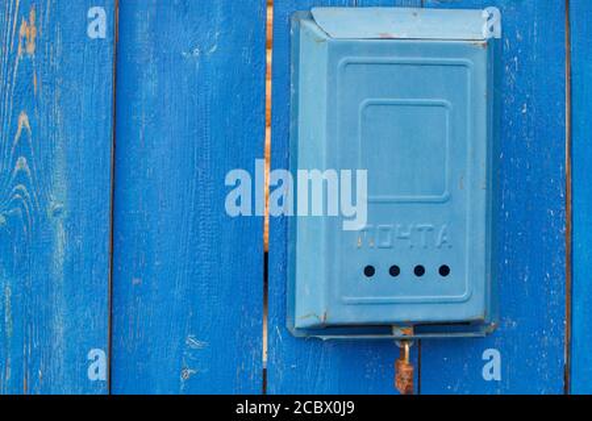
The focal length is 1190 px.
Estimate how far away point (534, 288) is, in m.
1.457
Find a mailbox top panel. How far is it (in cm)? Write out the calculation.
Position in the image: (404, 23)
Edge pixels: (315, 20), (490, 25)
Span in pixels = √((490 − 315)² + (25 − 20)²) = 175 px
True span ≈ 20.0 cm
Distance = focal length × true span / span in pixels = 1190 × 20.0 / 175 = 136.0 cm
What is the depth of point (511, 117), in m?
1.449
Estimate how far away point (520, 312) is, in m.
1.459
